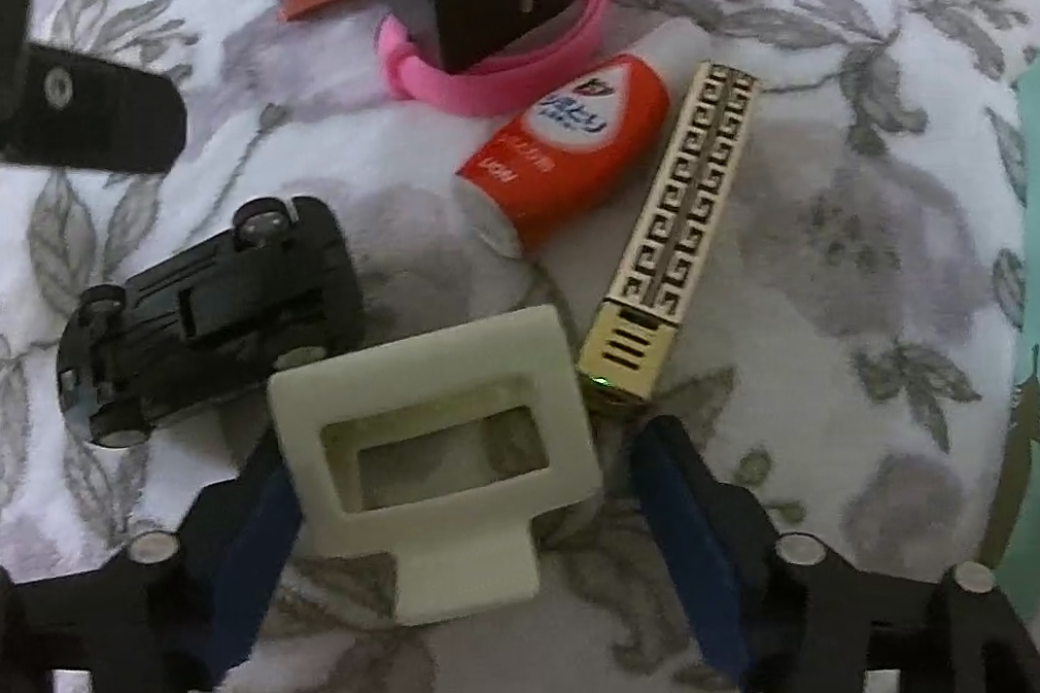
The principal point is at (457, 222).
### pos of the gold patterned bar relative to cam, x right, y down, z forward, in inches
1.1, 0.6, 4.3

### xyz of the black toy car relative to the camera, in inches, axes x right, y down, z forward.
-1.5, 0.3, 4.5

